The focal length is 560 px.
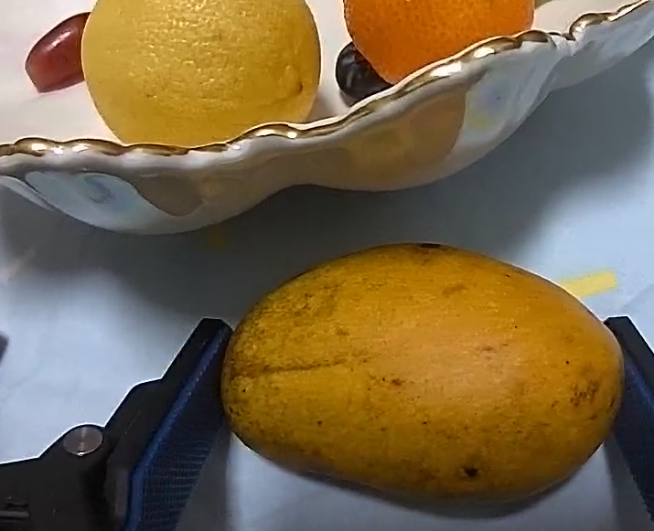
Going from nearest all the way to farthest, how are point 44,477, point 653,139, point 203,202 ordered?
point 44,477, point 203,202, point 653,139

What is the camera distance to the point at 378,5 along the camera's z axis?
0.115 metres

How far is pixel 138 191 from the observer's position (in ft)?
0.272

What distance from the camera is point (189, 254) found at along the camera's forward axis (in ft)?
0.460

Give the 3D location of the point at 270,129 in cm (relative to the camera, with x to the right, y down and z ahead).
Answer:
(-0.8, -2.0, 8.0)

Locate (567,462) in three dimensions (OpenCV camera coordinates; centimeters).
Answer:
(4.0, 3.6, 8.7)

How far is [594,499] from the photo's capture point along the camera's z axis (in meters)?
0.100

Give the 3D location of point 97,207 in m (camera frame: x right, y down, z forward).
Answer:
(-0.040, -0.009, 0.091)

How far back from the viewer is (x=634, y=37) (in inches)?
3.79

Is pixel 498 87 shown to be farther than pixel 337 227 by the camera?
No

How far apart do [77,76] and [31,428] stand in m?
0.110

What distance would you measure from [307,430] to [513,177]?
8.5 centimetres

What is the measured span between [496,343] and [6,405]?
0.394 feet

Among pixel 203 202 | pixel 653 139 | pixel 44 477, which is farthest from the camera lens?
pixel 653 139

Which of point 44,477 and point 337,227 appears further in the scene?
point 337,227

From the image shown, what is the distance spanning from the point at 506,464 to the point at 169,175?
0.225 ft

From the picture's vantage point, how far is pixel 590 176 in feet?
0.445

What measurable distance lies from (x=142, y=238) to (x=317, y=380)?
2.88 inches

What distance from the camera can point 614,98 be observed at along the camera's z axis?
0.484ft

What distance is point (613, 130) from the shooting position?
0.142 meters

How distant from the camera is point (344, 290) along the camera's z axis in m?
0.101

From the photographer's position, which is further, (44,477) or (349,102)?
(349,102)

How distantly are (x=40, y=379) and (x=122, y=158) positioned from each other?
85 millimetres
